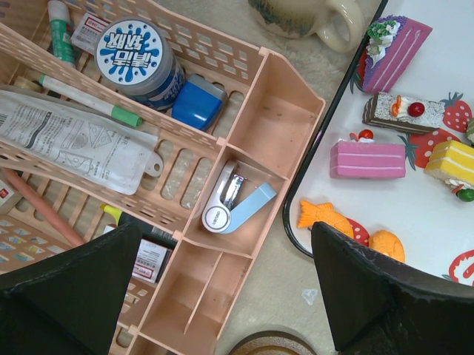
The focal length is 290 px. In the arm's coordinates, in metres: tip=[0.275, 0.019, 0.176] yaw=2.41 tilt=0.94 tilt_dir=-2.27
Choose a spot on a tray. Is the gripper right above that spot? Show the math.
Tray: at (415, 206)
Where the gripper would land: (236, 221)
Gap right in the picture ≈ 0.185 m
Gap up in the picture ≈ 0.013 m
Picture right, in the arm's axes = (cos(yaw), sin(yaw)) = (cos(2.41), sin(2.41)) = (-0.744, 0.668)
Picture up, in the arm's axes = (-sin(yaw), cos(yaw)) = (-0.668, -0.744)
Move = gap right × picture right + gap up × picture up = 0.185 × (-0.744, 0.668) + 0.013 × (-0.668, -0.744) = (-0.146, 0.114) m
Goal = tip + move = (0.275, 0.019) + (-0.146, 0.114) = (0.129, 0.133) m
Distance to move = √((-0.146)² + 0.114²) = 0.185 m
Lined up (within 0.02 m)? 0.185 ≥ 0.02, so no
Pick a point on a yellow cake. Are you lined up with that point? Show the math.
Yellow cake: at (452, 159)
Where the gripper would land: (236, 221)
Gap right in the picture ≈ 0.206 m
Gap up in the picture ≈ 0.056 m
Picture right, in the arm's axes = (cos(yaw), sin(yaw)) = (cos(2.41), sin(2.41)) = (-0.744, 0.668)
Picture up, in the arm's axes = (-sin(yaw), cos(yaw)) = (-0.668, -0.744)
Move = gap right × picture right + gap up × picture up = 0.206 × (-0.744, 0.668) + 0.056 × (-0.668, -0.744) = (-0.191, 0.096) m
Goal = tip + move = (0.275, 0.019) + (-0.191, 0.096) = (0.084, 0.115) m
Distance to move = √((-0.191)² + 0.096²) = 0.214 m
Lined up (within 0.02 m)? 0.214 ≥ 0.02, so no
